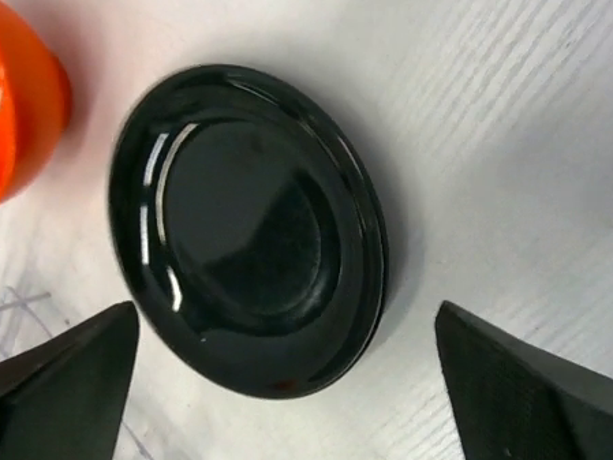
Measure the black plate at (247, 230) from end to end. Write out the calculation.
Real span ≈ 14.5 cm
Edge pixels: (194, 69), (302, 394)
Span in pixels = √((302 − 194)² + (394 − 69)²) = 342 px
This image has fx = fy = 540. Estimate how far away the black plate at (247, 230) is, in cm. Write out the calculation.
Distance from the camera = focal length × real span ÷ span in pixels = 540 × 14.5 ÷ 342 = 22.9 cm
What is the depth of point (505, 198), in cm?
18.4
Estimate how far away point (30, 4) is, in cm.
28.8
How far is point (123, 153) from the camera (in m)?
0.25
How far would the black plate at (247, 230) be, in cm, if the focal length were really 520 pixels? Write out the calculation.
Distance from the camera = focal length × real span ÷ span in pixels = 520 × 14.5 ÷ 342 = 22.0 cm
